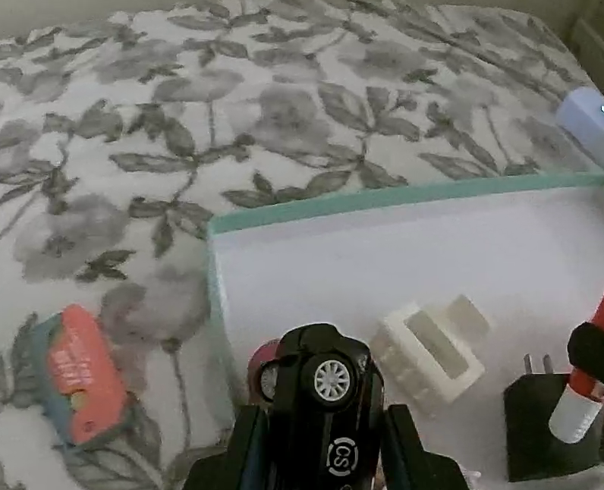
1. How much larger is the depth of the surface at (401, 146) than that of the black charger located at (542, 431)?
About 13.6 centimeters.
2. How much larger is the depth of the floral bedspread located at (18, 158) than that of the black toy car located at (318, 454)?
About 19.5 centimeters.
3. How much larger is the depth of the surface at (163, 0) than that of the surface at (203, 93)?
About 10.3 centimeters.
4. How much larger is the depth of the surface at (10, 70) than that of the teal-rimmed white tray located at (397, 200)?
About 9.9 centimeters.
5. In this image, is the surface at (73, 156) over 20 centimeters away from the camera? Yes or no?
Yes.
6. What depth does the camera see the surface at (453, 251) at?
About 26.6 centimeters.
